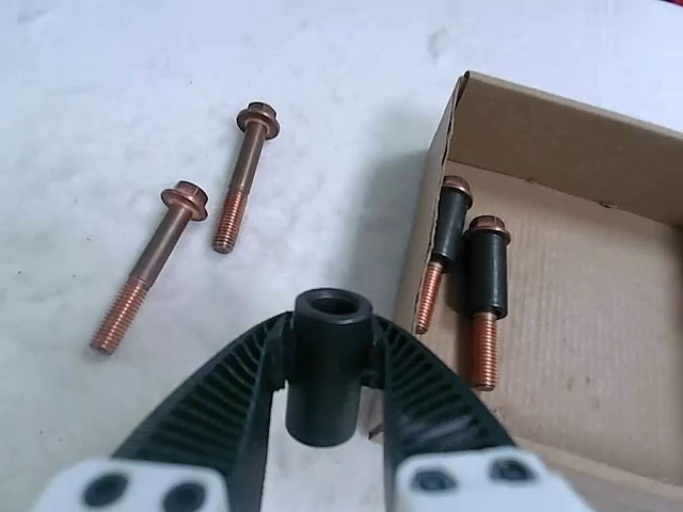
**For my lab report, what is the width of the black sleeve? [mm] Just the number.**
21

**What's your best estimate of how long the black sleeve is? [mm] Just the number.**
42

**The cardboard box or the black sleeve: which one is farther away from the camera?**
cardboard box

